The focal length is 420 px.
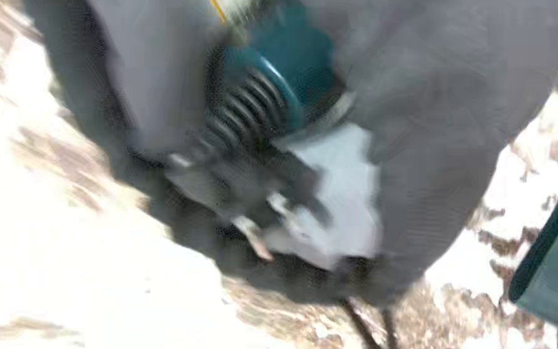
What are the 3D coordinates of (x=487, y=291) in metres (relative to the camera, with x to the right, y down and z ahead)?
(0.104, 0.055, 0.192)

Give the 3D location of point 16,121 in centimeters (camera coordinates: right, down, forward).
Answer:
(-10.4, -1.9, 21.7)

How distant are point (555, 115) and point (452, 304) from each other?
0.385 ft

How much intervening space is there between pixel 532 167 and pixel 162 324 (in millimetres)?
194

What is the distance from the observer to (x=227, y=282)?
20.0 cm

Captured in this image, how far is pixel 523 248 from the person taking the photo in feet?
0.641

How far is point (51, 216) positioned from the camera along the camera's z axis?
0.685 ft

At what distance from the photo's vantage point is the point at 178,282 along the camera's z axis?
20.1 centimetres

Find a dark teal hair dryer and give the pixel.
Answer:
(286, 66)

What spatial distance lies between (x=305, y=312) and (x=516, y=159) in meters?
0.134

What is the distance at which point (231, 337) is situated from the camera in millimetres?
195

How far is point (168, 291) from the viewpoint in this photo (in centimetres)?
20.0

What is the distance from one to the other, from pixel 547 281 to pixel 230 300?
14.1 cm

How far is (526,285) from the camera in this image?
0.168m

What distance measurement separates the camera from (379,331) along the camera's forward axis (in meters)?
0.192
